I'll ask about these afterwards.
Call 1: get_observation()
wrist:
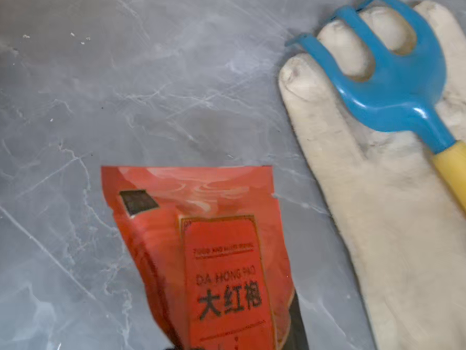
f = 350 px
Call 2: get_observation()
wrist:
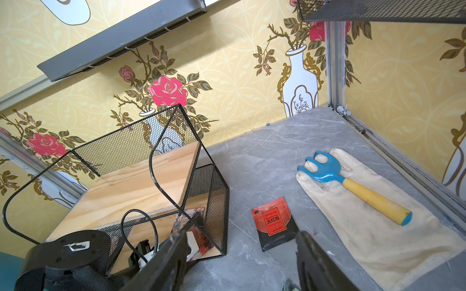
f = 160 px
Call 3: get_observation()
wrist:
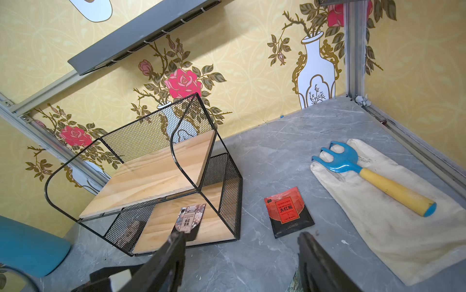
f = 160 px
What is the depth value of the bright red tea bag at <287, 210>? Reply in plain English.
Maybe 13.2 inches.

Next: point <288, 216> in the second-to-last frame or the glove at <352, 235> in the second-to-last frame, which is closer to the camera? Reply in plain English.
I'd say the glove at <352, 235> in the second-to-last frame.

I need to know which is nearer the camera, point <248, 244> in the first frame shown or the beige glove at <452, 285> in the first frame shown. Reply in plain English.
It's point <248, 244> in the first frame shown.

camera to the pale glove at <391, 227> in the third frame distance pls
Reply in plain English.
I'd estimate 9.8 inches.

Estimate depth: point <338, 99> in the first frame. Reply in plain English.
Somewhere near 9.1 inches.

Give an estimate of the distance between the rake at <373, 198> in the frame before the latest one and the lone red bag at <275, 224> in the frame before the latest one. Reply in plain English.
roughly 7.1 inches

